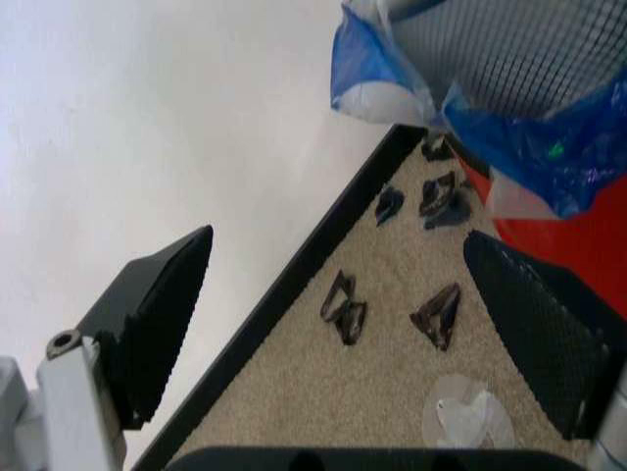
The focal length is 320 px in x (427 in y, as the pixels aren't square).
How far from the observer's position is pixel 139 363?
7.7cm

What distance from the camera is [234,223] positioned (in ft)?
1.64

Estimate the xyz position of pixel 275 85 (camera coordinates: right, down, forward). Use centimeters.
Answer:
(-5.1, -16.0, 45.0)

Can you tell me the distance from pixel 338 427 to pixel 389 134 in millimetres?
336

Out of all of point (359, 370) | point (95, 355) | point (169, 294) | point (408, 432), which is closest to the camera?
point (95, 355)

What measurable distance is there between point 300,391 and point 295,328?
0.293ft

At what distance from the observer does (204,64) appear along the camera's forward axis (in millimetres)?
419

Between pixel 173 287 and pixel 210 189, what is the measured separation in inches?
15.87

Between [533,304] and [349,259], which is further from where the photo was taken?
[349,259]

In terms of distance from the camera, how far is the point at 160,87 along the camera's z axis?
0.41 m

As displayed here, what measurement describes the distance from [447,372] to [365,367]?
10.3 cm

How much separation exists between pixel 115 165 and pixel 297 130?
0.26m

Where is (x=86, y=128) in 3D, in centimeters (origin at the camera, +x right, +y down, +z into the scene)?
(-29.2, -10.6, 40.9)

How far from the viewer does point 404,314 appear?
0.39m

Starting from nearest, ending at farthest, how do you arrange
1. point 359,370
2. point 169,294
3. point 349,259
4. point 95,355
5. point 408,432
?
point 95,355
point 169,294
point 408,432
point 359,370
point 349,259

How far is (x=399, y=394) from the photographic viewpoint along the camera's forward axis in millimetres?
351

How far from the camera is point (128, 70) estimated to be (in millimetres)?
400

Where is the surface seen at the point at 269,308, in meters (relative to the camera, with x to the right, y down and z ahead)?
(-0.073, 0.095, 0.558)

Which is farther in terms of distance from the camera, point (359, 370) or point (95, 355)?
point (359, 370)

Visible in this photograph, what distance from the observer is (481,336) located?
319 mm

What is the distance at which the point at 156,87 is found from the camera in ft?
1.36

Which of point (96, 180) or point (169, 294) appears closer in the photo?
point (169, 294)

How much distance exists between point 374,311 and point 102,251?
15.72 inches
